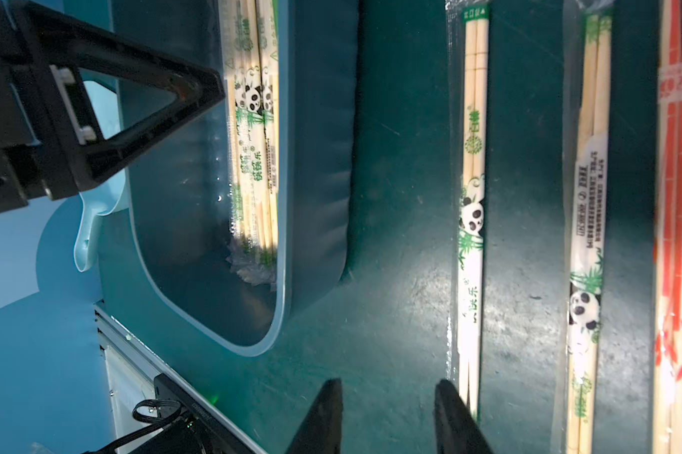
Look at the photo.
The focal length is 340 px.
hmm, the solid green label at (x=475, y=13)... left of my hand or right? Answer in a sentence.
From the hand's current position, the solid green label at (x=475, y=13) is to the right.
How far forward must the end effector still travel before its fingertips draw level with the solid green label at (x=475, y=13)? Answer in a sentence.
Moving straight along its axis, the tool tip reaches the level of the solid green label at (x=475, y=13) after 112 mm.
